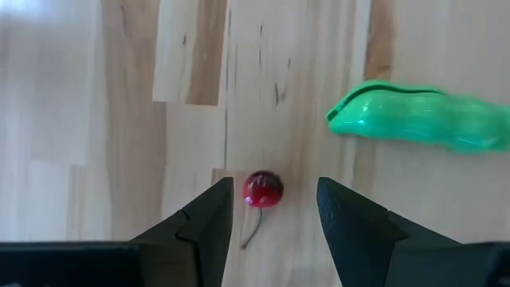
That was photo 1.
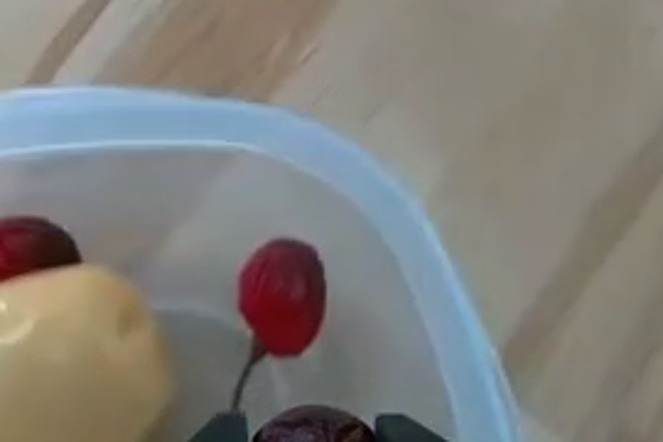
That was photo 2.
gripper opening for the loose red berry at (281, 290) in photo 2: 1.7cm.
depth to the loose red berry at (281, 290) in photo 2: 15.9cm.
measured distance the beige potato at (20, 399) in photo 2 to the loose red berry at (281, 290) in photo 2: 5.4cm.
